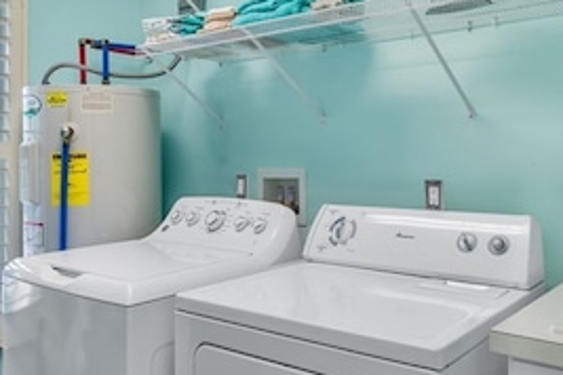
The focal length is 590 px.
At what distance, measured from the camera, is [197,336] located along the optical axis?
1.59 m

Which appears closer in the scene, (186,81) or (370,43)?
(370,43)

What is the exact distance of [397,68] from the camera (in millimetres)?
2115

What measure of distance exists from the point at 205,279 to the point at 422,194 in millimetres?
804

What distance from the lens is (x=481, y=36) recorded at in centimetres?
187

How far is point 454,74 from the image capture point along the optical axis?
193cm

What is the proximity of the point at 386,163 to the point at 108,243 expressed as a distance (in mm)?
1193

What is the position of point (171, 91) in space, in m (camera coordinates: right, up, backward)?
(-0.54, 0.50, -3.07)

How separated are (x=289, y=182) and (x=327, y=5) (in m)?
0.87

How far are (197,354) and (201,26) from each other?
124 centimetres

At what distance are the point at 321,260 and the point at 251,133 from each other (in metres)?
0.87

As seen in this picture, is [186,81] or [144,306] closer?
[144,306]

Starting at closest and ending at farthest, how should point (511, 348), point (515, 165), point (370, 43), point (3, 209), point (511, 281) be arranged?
point (511, 348), point (511, 281), point (515, 165), point (370, 43), point (3, 209)

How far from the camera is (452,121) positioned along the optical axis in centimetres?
197

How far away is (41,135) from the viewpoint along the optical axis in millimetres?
2518

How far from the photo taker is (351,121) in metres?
2.28

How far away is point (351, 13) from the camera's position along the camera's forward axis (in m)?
1.78

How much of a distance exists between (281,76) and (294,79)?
7 cm

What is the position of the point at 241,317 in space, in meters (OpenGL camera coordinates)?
(-0.09, -0.31, -1.49)

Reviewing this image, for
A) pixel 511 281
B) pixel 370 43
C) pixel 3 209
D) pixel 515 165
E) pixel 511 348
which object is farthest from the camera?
pixel 3 209

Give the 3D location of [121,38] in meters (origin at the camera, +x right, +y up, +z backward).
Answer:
(-0.83, 0.80, -3.19)

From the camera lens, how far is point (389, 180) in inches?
85.2

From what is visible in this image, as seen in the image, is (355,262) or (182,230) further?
(182,230)
